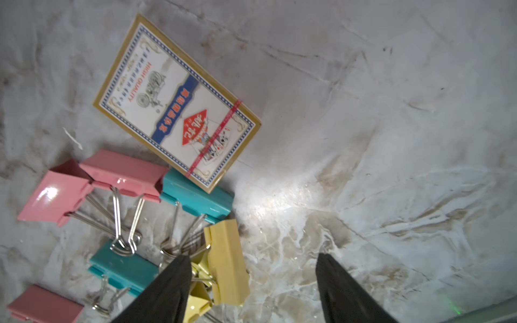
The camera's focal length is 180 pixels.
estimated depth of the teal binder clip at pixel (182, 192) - 13 cm.
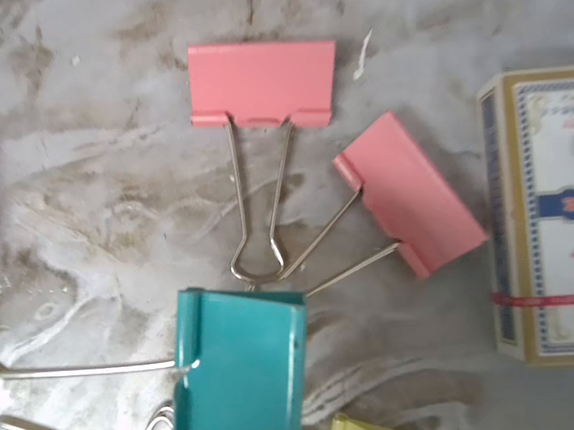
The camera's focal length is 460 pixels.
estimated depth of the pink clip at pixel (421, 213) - 15 cm.
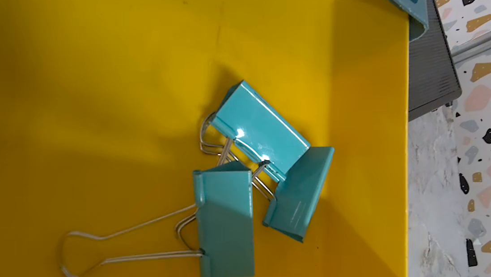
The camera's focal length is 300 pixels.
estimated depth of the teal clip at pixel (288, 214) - 16 cm.
